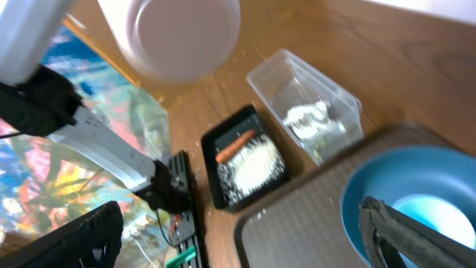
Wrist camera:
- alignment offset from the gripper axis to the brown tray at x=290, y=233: Right by 3.9 inches; down by 11.2 inches
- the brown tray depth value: 17.6 inches
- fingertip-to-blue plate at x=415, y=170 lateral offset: Right by 11.2 inches
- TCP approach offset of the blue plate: 9.9 inches
